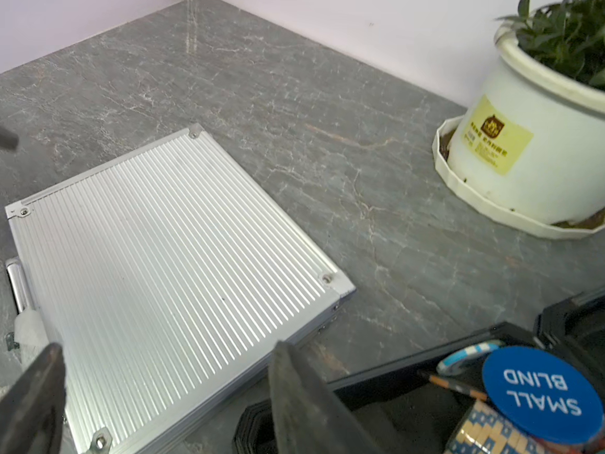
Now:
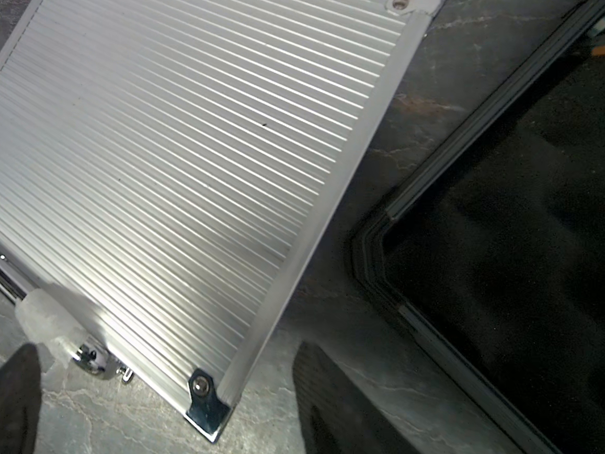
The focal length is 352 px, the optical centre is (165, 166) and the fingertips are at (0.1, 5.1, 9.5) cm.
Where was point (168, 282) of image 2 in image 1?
[117, 358]
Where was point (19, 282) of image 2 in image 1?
[27, 302]
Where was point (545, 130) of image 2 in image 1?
[394, 417]
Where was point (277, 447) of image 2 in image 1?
out of view
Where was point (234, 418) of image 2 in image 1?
out of view
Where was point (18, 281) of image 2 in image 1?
[26, 300]
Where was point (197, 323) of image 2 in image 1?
[121, 396]
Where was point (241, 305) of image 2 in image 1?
[154, 401]
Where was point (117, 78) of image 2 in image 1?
[154, 222]
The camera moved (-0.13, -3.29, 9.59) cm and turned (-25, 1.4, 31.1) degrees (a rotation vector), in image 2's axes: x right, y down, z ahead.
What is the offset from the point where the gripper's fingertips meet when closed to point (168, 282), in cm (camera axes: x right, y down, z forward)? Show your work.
In image 1: (117, 358)
Lens distortion: small
With the camera's turn undone = (117, 358) rotated by (25, -1.4, -31.1) degrees = (170, 194)
Disparity in y = 194 − 282 = -88 px
Pixels from centre = 194 − 166 = 28 px
Depth = (focal length × move down − pixels from centre × move ahead) / disparity = (352 × (-3.29) − 28 × 9.59) / (-88) = (-1158.08 − 268.52) / (-88) = -1426.6 / (-88) = 16.2 cm
Right of the camera ≈ 0.1 cm
Down from the camera ≈ 5.0 cm
From the fingertips = (right, down, depth) − fingertips = (0.1, 5.0, 16.2) − (0.1, 5.1, 9.5) = (0.0, -0.1, 6.7) cm
Between the fingers? no
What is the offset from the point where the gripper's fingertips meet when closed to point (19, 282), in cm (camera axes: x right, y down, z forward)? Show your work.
In image 1: (27, 302)
Lens distortion: small
With the camera's turn undone = (27, 302) rotated by (25, -1.4, -31.1) degrees = (75, 198)
Disparity in y = 198 − 282 = -84 px
Pixels from centre = 198 − 166 = 32 px
Depth = (focal length × move down − pixels from centre × move ahead) / disparity = (352 × (-3.29) − 32 × 9.59) / (-84) = (-1158.08 − 306.88) / (-84) = -1464.96 / (-84) = 17.4 cm
Right of the camera ≈ -7.3 cm
Down from the camera ≈ 5.4 cm
From the fingertips = (right, down, depth) − fingertips = (-7.3, 5.4, 17.4) − (0.1, 5.1, 9.5) = (-7.4, 0.3, 7.9) cm
Between the fingers? no
